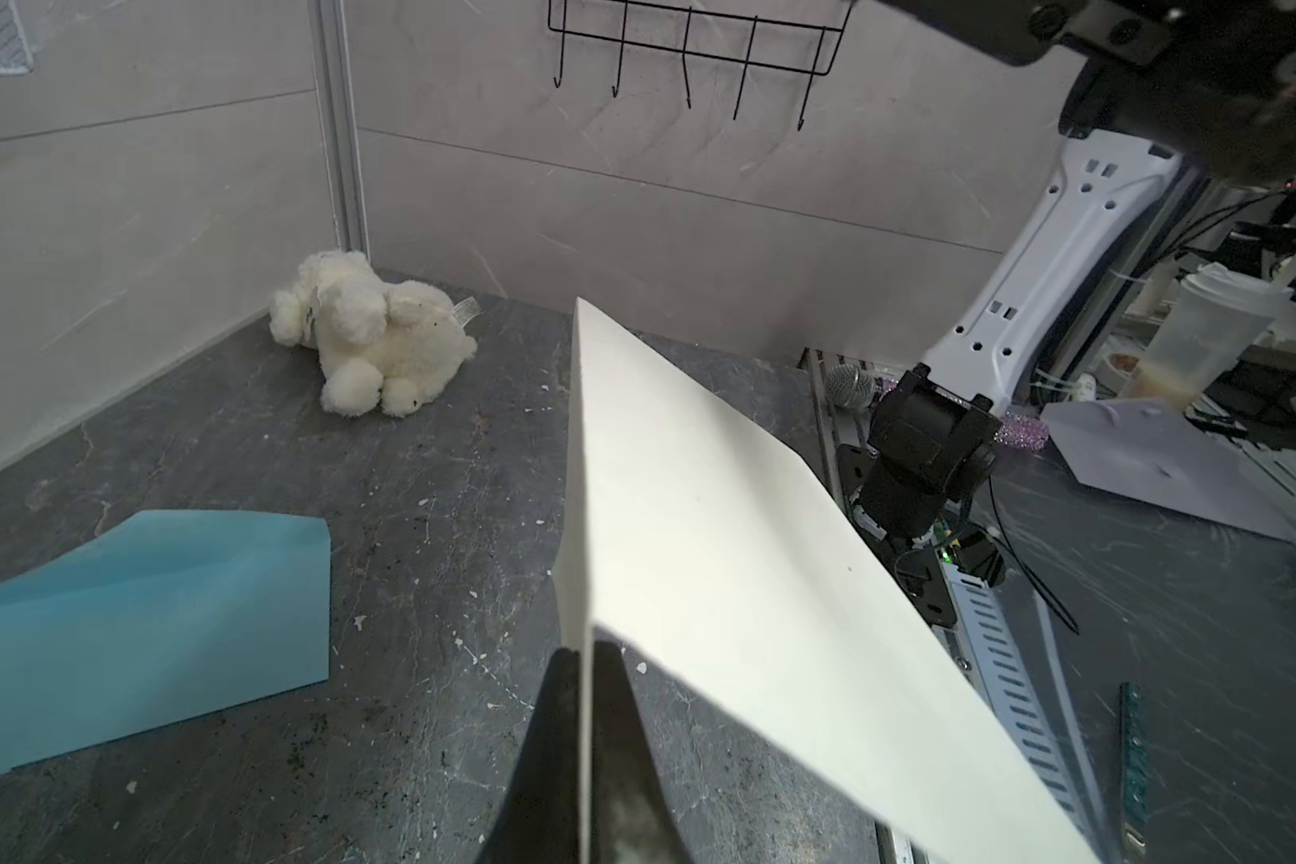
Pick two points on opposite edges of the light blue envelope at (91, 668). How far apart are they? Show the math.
Real size ≈ 12.2 cm
Edges: (60, 557), (112, 739)
Size in pixels = sqrt((112 - 60)^2 + (739 - 557)^2) = 189 px
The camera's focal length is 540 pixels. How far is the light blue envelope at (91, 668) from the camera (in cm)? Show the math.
Depth = focal length * real size / size in pixels = 540 * 12.2 / 189 = 34.9 cm
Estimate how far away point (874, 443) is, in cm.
45.1
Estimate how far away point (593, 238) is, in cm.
78.9
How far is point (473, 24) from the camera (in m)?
0.695
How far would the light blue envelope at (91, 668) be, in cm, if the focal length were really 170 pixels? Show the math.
Depth = focal length * real size / size in pixels = 170 * 12.2 / 189 = 11.0 cm
